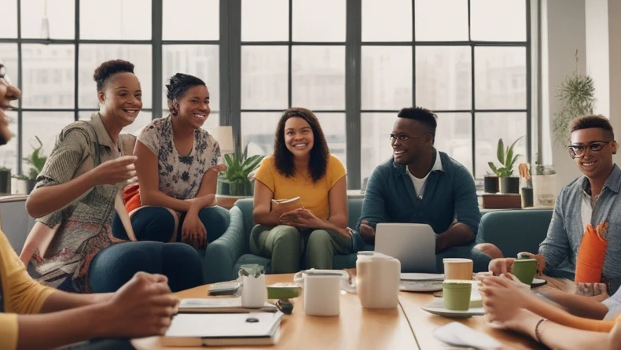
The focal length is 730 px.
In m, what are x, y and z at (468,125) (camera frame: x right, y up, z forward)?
(1.63, 0.51, 7.45)

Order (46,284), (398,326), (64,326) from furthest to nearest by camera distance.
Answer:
(46,284) → (398,326) → (64,326)

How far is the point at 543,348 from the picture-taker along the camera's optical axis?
149cm

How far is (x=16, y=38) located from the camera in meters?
7.33

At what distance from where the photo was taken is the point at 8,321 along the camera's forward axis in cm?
115

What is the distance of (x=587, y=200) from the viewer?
2949mm

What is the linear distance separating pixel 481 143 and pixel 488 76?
27.2 inches

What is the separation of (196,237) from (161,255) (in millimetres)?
747

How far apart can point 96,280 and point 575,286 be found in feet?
5.11

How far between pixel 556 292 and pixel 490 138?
5752 mm

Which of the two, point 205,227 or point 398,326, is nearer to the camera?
point 398,326

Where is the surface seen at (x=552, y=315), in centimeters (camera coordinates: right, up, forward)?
(52, -30, 159)

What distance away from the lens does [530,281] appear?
82.6 inches

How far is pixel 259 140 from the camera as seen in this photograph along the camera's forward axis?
7.40m

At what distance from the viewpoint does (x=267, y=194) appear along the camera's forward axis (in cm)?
406

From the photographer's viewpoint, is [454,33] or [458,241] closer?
[458,241]

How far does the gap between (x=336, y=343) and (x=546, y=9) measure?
6.29 meters

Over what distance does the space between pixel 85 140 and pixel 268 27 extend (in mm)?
4900

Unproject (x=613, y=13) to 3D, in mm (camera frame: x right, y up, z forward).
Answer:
(2487, 1323, 5915)

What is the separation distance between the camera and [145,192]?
355 centimetres

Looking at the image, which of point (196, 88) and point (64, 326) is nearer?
point (64, 326)

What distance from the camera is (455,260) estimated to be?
2.10 meters

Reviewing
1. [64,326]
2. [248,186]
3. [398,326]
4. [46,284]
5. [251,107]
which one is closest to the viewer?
[64,326]
